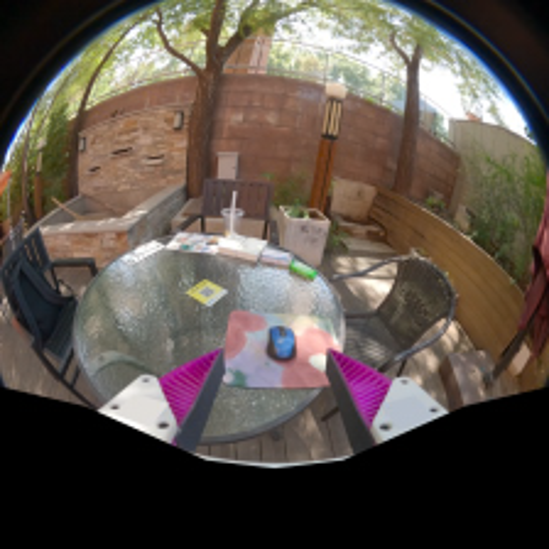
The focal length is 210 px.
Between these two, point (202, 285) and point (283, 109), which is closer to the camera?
point (202, 285)

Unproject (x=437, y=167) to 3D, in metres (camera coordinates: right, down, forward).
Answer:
(3.550, -2.314, 3.163)

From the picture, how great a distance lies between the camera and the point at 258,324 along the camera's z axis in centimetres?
49.7

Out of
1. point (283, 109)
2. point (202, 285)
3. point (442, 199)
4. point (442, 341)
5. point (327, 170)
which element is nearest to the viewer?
point (202, 285)

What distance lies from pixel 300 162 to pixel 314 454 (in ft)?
12.18

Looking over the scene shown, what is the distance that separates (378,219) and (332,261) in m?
1.72

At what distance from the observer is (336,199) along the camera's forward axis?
347.3cm

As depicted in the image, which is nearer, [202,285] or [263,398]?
[263,398]

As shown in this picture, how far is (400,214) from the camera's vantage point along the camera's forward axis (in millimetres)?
2784

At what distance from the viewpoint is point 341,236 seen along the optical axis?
3.00 m

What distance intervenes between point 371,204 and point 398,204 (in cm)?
77.3

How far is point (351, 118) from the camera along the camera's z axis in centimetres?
277.6

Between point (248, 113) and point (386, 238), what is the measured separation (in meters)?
3.04

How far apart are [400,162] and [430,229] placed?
4.391 ft

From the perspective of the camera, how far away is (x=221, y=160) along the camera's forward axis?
2.98 m

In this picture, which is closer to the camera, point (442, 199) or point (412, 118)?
point (412, 118)

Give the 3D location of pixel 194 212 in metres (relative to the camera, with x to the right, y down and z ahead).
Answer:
(-0.989, -0.765, 2.450)

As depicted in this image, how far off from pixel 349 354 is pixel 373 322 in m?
0.29

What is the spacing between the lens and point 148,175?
2820 mm

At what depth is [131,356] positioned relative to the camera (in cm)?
35.1

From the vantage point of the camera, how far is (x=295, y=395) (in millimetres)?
353

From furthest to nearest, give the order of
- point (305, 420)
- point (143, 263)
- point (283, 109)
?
point (283, 109)
point (305, 420)
point (143, 263)

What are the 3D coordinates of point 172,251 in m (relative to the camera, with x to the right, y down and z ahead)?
(-0.375, -0.084, 0.725)
